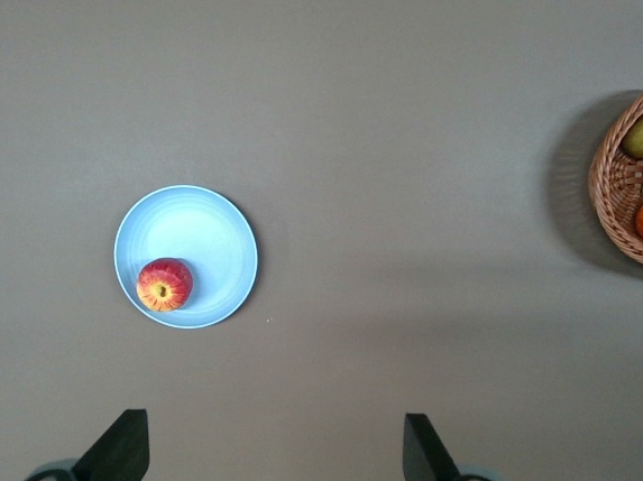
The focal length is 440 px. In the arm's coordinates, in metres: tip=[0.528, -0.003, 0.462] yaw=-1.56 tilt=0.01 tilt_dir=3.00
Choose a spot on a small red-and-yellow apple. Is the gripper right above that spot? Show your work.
Small red-and-yellow apple: at (164, 283)
Going straight down, the gripper lands at: (298, 285)
Offset right in the image ~ -0.173 m
Offset up in the image ~ 0.015 m
Image right, in the arm's axes = (cos(yaw), sin(yaw)) = (cos(-1.56), sin(-1.56)) = (0.011, -1.000)
Image up, in the arm's axes = (-sin(yaw), cos(yaw)) = (1.000, 0.011)
Move = offset right * image right + offset up * image up = -0.173 * (0.011, -1.000) + 0.015 * (1.000, 0.011) = (0.013, 0.173) m
Goal = tip + move = (0.528, -0.003) + (0.013, 0.173) = (0.541, 0.170) m
Distance to move = sqrt(0.013**2 + 0.173**2) = 0.173 m
Lined up (within 0.02 m)? 0.173 >= 0.02, so no
